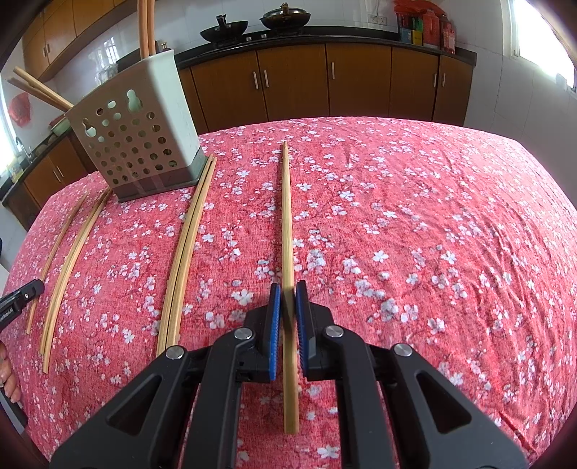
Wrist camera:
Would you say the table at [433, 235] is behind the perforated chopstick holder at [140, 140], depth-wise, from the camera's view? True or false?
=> false
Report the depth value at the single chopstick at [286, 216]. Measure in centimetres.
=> Around 17.0 cm.
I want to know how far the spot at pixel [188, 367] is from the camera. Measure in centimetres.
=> Its depth is about 6.1 cm.
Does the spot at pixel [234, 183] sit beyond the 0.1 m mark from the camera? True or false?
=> true
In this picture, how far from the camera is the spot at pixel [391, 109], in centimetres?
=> Approximately 119.2 cm.
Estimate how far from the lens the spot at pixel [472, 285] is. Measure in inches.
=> Depth: 4.5 in.
